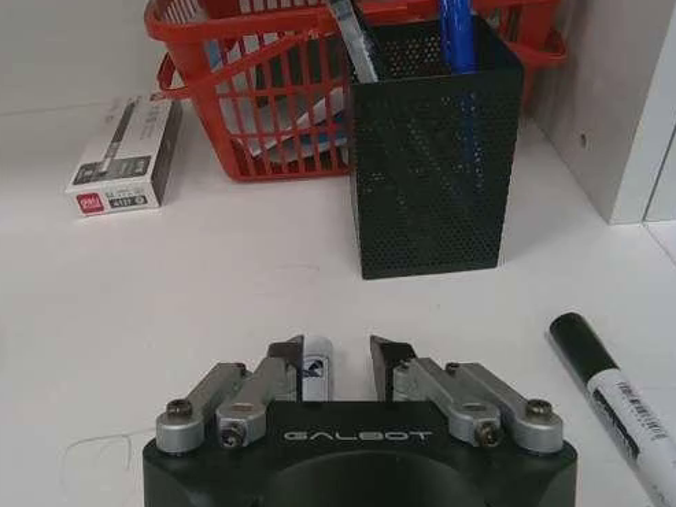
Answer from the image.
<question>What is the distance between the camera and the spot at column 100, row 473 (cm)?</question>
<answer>21.4 cm</answer>
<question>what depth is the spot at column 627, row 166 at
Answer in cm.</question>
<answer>27.9 cm</answer>
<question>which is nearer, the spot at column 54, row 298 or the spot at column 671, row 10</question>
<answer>The spot at column 671, row 10</answer>
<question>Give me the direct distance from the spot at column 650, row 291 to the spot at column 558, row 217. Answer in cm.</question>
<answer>6.7 cm</answer>
